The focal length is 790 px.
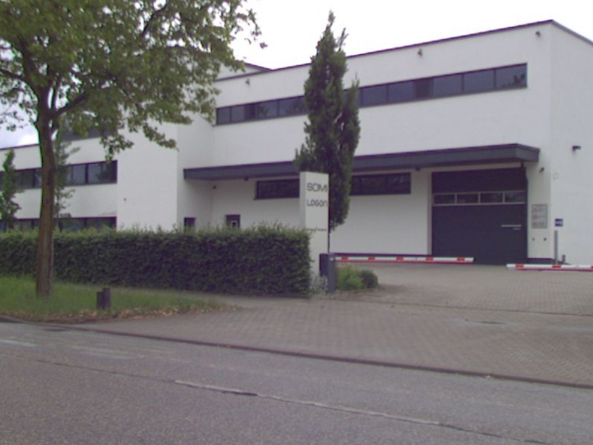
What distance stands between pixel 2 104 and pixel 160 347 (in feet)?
38.4

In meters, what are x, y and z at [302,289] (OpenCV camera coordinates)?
(0.13, 1.61, 19.55)

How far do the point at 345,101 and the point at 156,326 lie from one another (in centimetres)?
1074

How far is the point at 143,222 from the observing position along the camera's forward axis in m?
41.3

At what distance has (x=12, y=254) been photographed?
26800 mm

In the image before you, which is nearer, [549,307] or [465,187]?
[549,307]

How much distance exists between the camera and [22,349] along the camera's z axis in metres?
11.8

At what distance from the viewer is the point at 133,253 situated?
76.3 ft

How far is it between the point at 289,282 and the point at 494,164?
14.8m

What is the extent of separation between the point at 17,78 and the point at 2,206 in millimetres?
34452

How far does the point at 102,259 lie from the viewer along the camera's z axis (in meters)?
23.9

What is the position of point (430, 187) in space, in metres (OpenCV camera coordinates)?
(5.64, -1.42, 33.78)

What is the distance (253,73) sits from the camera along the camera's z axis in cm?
4446

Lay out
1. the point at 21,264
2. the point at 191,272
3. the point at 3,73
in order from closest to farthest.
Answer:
1. the point at 3,73
2. the point at 191,272
3. the point at 21,264

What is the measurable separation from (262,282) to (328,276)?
1688mm

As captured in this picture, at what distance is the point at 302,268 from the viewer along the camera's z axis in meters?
19.6

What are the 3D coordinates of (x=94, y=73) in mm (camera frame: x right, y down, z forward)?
(-4808, -3431, 18535)

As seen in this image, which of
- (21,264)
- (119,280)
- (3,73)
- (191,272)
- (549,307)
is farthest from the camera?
(21,264)

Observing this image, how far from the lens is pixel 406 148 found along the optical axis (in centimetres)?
3431

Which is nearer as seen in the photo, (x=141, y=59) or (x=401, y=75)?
(x=141, y=59)

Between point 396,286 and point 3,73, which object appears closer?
point 3,73

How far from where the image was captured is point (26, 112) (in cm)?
2011

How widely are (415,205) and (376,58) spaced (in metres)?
6.71
